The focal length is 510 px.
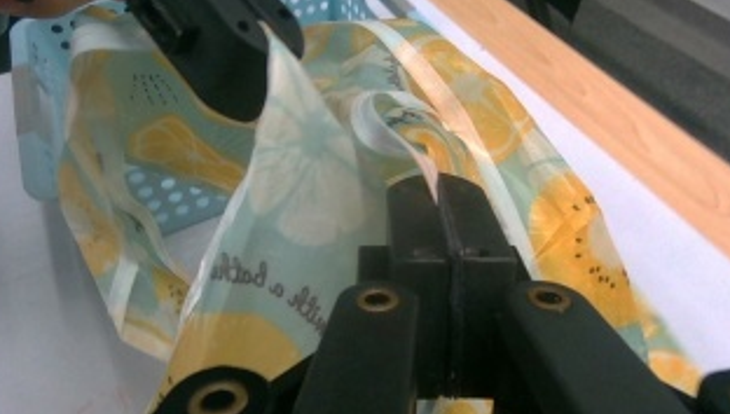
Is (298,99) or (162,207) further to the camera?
(162,207)

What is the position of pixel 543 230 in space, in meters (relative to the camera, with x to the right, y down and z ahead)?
(0.048, 0.006, 0.134)

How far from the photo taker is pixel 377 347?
0.061 m

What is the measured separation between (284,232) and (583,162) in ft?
1.165

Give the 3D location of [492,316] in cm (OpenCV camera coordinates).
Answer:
(2.0, 1.7, 7.8)

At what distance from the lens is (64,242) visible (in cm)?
38.2

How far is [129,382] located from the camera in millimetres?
317

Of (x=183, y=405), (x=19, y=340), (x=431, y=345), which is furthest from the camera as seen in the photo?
(x=19, y=340)

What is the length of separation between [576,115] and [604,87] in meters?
0.056

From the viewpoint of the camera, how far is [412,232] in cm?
8.6

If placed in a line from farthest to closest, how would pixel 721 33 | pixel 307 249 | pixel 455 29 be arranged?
pixel 721 33 > pixel 455 29 > pixel 307 249

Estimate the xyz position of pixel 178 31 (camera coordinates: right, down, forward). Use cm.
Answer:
(-3.9, -3.7, 10.7)

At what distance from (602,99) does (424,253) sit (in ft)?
1.535

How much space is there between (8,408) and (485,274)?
346mm

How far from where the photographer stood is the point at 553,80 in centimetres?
49.6

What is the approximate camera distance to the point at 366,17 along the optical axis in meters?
0.471

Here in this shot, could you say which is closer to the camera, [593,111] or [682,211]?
[682,211]

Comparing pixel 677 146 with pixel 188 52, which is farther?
pixel 677 146

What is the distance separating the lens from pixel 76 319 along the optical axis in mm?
345

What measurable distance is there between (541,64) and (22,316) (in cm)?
49.5

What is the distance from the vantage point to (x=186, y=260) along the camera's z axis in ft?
1.205

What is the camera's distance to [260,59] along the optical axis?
10.6 cm

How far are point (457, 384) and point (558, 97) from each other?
456mm
